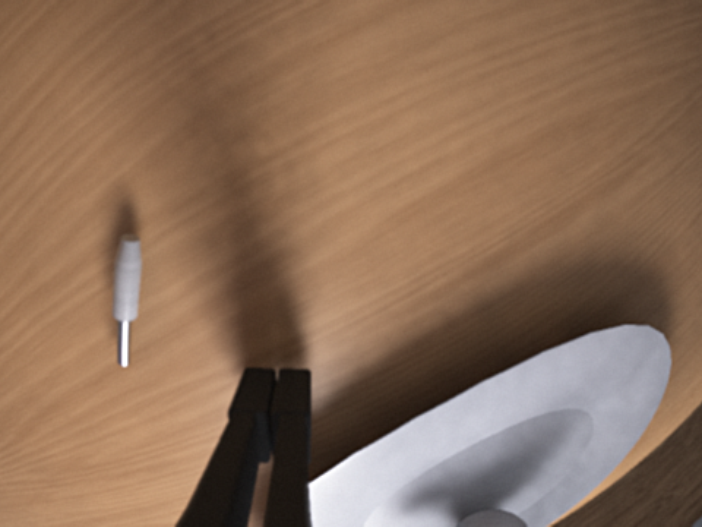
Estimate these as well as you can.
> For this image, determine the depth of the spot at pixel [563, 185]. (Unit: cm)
10
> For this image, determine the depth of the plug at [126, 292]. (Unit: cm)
8
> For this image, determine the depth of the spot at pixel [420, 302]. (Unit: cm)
10
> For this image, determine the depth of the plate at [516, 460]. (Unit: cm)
16
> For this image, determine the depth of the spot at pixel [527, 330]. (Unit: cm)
12
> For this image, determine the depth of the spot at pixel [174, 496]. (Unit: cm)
13
